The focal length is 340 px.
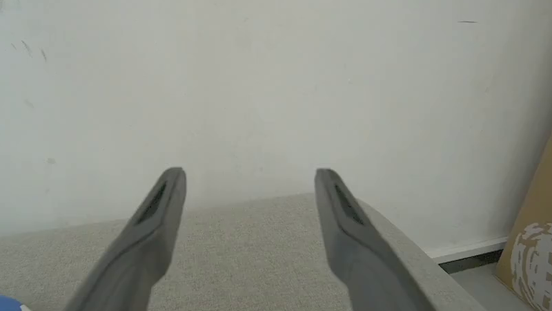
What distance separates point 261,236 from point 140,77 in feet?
0.866

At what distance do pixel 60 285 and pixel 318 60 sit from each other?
0.420 meters

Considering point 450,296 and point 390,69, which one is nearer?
point 450,296

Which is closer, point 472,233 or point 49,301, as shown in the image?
point 49,301

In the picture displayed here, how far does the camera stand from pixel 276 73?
1.628 feet

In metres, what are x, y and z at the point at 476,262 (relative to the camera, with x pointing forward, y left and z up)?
(0.819, -0.455, -0.243)

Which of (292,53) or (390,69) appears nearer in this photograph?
(292,53)

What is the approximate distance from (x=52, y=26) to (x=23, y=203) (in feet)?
0.882

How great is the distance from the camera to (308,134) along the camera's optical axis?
0.561 meters

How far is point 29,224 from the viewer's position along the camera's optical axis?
1.633ft

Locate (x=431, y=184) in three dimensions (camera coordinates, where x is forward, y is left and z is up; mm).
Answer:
(685, -299, -55)

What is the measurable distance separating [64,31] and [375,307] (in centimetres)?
46.6

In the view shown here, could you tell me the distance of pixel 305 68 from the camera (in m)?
0.505

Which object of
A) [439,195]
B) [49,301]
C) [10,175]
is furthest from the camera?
[439,195]

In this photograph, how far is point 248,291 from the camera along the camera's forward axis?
316mm

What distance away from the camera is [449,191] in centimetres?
70.7

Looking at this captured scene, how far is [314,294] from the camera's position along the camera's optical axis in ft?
1.049

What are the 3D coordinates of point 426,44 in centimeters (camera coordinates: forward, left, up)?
(53.5, -23.2, 17.3)

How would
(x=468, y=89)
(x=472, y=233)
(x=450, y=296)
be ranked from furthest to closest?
1. (x=472, y=233)
2. (x=468, y=89)
3. (x=450, y=296)

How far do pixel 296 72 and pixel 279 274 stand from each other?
29.1 centimetres

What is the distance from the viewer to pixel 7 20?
371 millimetres

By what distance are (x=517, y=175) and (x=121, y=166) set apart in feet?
2.522

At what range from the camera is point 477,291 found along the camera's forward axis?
76.9 centimetres
